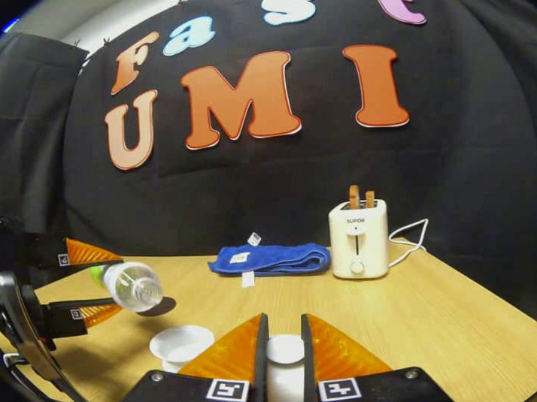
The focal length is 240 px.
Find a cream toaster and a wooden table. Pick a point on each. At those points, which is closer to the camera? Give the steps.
Cream toaster: at (358, 238), depth ≈ 44.2 cm
Wooden table: at (437, 324), depth ≈ 24.6 cm
Comparison: 24.6 < 44.2
Answer: wooden table
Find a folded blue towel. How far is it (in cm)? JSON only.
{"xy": [268, 258], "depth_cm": 59.9}
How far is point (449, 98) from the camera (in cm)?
47.7
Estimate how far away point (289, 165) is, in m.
0.66
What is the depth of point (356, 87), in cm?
55.8
